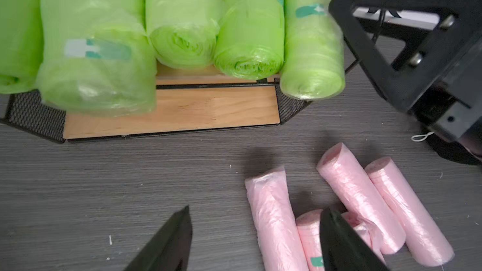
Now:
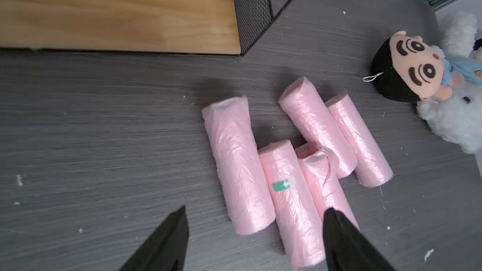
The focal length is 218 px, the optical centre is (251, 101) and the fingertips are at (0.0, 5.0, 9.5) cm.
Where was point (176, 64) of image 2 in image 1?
[224, 137]
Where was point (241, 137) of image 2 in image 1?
[279, 211]
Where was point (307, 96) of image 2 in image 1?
[345, 166]
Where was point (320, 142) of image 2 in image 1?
[361, 214]
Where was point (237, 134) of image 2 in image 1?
[275, 208]
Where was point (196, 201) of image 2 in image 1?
[239, 266]
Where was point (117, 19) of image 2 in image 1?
[180, 106]
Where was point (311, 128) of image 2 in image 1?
[351, 199]
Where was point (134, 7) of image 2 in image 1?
[192, 94]
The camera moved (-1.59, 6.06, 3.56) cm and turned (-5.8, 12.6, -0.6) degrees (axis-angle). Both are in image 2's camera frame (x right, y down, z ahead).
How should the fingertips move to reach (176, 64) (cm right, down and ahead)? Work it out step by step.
Same point in image 1: (224, 137)
Lens distortion: small, but non-square pixels can throw off triangulation
Estimated depth ≈ 27.8 cm
Right of the camera ≈ -9.6 cm
Down from the camera ≈ -4.4 cm
From the fingertips = (right, down, depth) - fingertips = (-9.6, -4.4, 27.8) - (0.0, 5.0, 9.5) = (-9.6, -9.4, 18.3) cm
Between the fingers? no
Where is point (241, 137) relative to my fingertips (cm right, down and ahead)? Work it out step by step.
Same point in image 1: (279, 211)
Lens distortion: small, but non-square pixels can throw off triangulation
Estimated depth ≈ 24.4 cm
Right of the camera ≈ -1.1 cm
Down from the camera ≈ 3.7 cm
From the fingertips = (right, down, depth) - fingertips = (-1.1, 3.7, 24.4) - (0.0, 5.0, 9.5) = (-1.1, -1.3, 14.9) cm
Between the fingers? no
